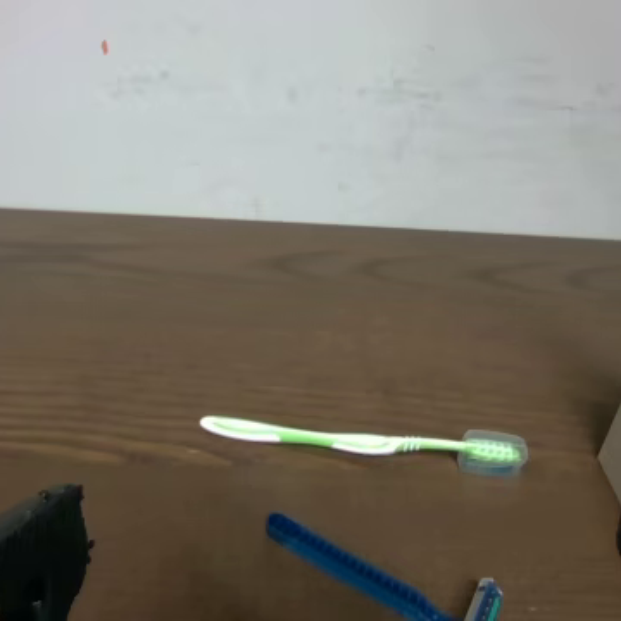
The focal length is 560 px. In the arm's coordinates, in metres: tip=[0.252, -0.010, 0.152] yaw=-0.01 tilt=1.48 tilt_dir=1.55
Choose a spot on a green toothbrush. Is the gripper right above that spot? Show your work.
Green toothbrush: at (494, 454)
Going straight down, the gripper lands: below the image
Offset right in the image ≈ 0.099 m
Offset up in the image ≈ 0.164 m
Image right, in the arm's axes = (cos(yaw), sin(yaw)) = (cos(-0.01), sin(-0.01)) = (1.000, -0.010)
Image up, in the arm's axes = (-sin(yaw), cos(yaw)) = (0.010, 1.000)
Move = offset right × image right + offset up × image up = 0.099 × (1.000, -0.010) + 0.164 × (0.010, 1.000) = (0.101, 0.163) m
Target = tip + move = (0.252, -0.010) + (0.101, 0.163) = (0.353, 0.153) m
Distance to move = √(0.101² + 0.163²) = 0.192 m
Lined up (within 0.02 m)? 0.192 ≥ 0.02, so no
